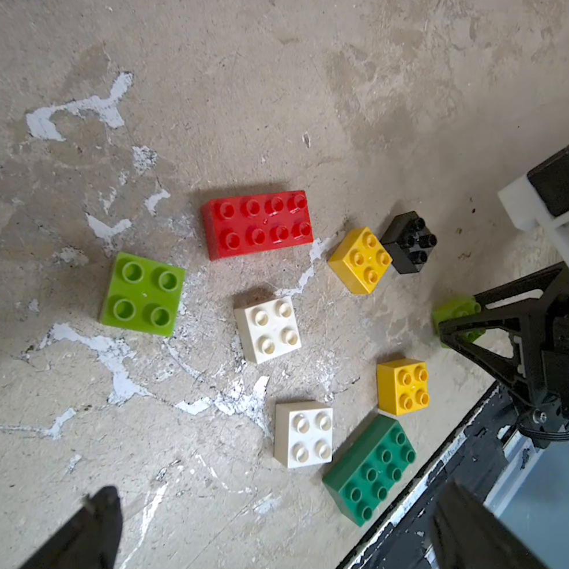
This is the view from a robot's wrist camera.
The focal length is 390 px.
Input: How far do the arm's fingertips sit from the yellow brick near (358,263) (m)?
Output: approx 0.186 meters
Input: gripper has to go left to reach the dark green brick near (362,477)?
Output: No
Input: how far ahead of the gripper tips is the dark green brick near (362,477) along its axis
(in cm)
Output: 11.7 centimeters ahead.
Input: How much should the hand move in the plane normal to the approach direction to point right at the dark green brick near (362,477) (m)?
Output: It's 0.051 meters to the right and 0.135 meters down.
